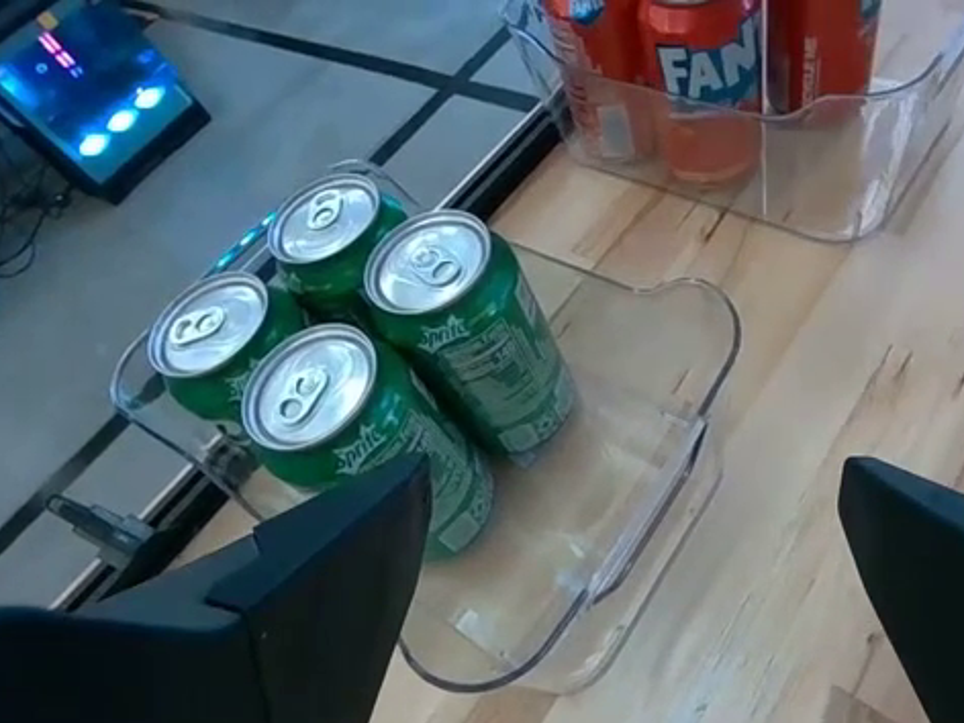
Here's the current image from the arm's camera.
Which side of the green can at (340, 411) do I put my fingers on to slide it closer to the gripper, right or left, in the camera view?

left

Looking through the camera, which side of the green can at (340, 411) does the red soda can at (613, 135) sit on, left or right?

right

